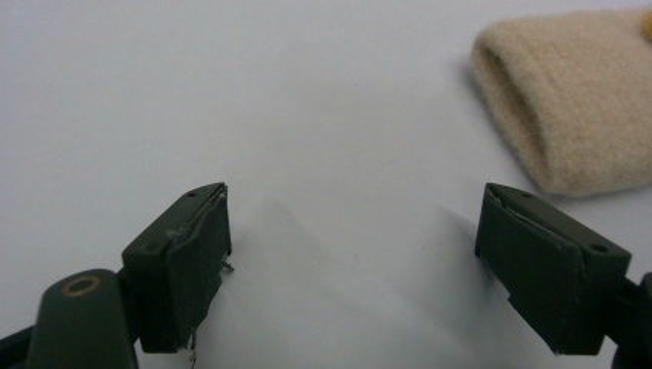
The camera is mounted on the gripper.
**Question:** Compared with the surface at 300,69, is the surface at 256,292 farther from the camera? True or false?
**Answer:** False.

**Question:** Estimate how far the surface at 206,45 lies from the surface at 368,89 in the physical scene. Use meters.
**Answer:** 0.078 metres.

**Question:** Distance from camera to the surface at 239,259: does it exceed 0.04 metres? True or false?
**Answer:** True.

**Question:** How much is the distance from the surface at 300,69 to the surface at 408,131 (meters)?
**Answer:** 0.054 metres.

